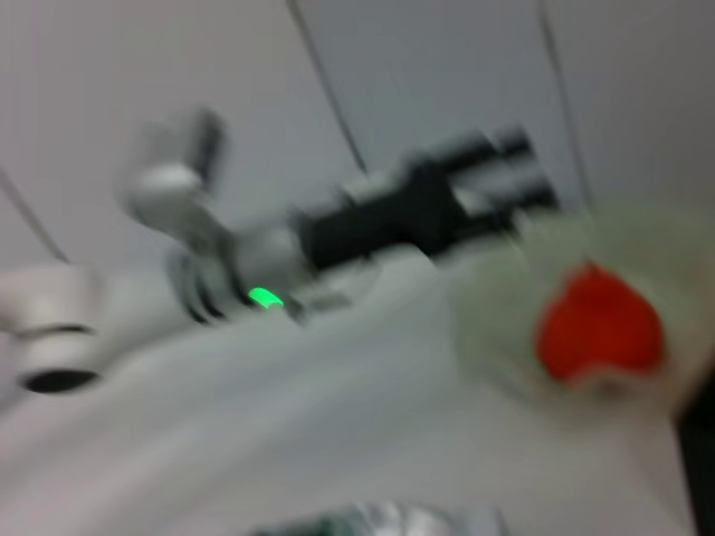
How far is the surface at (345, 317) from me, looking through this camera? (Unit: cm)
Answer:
69 centimeters
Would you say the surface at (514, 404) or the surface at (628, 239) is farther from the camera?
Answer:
the surface at (628, 239)
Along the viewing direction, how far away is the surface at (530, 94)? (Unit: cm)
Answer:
63 centimeters
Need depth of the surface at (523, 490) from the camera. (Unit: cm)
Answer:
44 centimeters
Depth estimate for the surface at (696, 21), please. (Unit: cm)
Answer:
46 centimeters
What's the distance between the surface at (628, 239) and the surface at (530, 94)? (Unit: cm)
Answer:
16 centimeters
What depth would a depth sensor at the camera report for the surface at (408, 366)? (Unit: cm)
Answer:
59 centimeters
